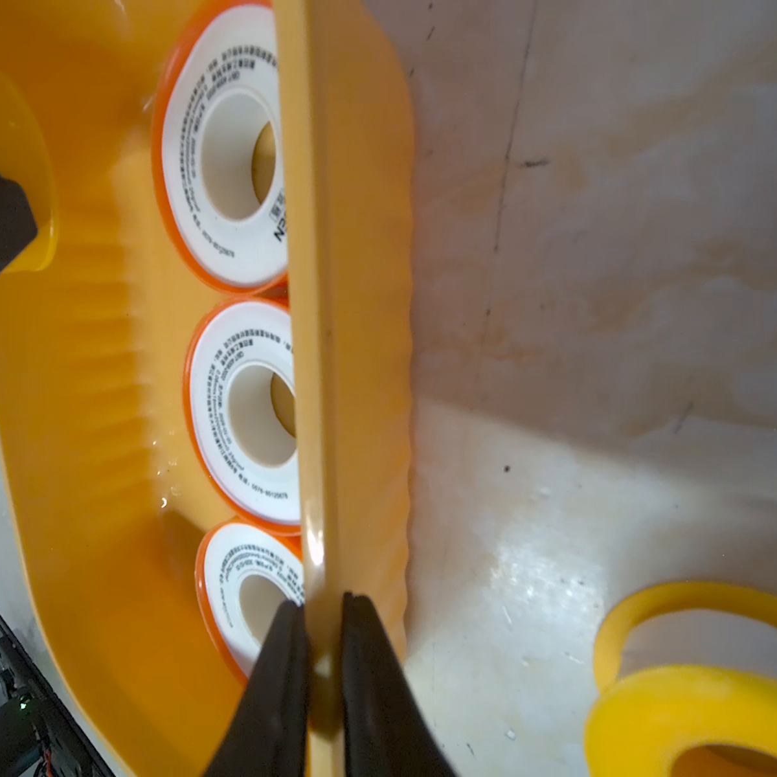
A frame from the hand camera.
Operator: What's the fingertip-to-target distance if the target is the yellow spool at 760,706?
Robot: approx 7.8 centimetres
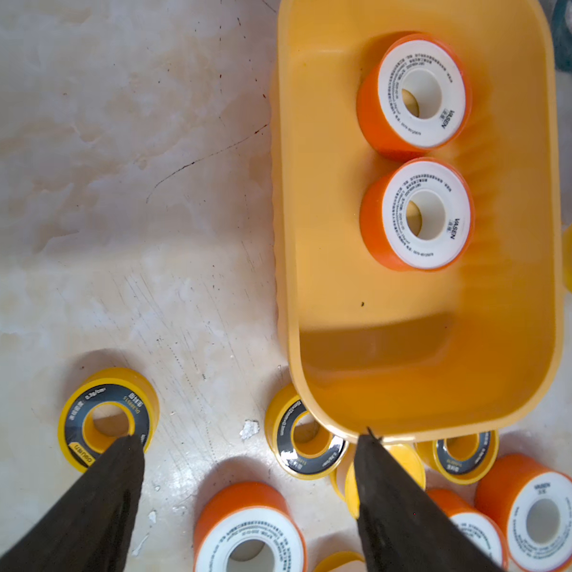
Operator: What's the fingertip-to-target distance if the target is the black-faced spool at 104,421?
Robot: approx 13.9 centimetres
